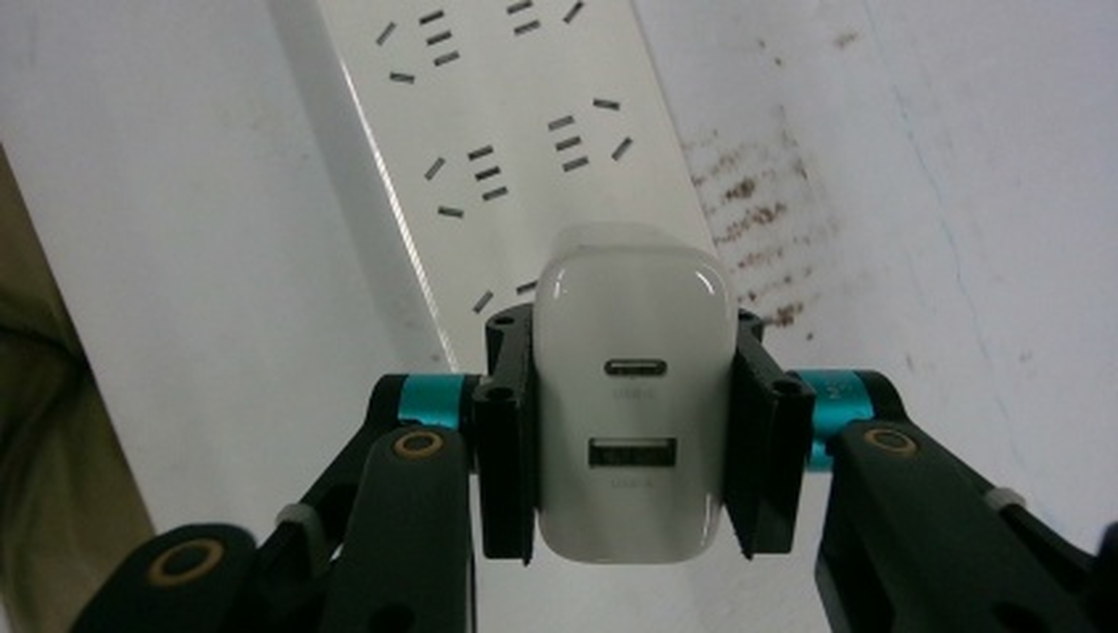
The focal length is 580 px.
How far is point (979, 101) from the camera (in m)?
0.191
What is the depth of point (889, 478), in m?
0.064
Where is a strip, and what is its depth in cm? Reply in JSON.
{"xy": [515, 146], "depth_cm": 16.9}
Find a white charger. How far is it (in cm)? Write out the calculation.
Pixel: (634, 407)
Endpoints: (635, 243), (635, 563)
Span in pixels = 563 - 243 = 320 px
Real span ≈ 5.2 cm
Distance = focal length * real span / span in pixels = 580 * 5.2 / 320 = 9.4 cm
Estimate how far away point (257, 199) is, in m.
0.201
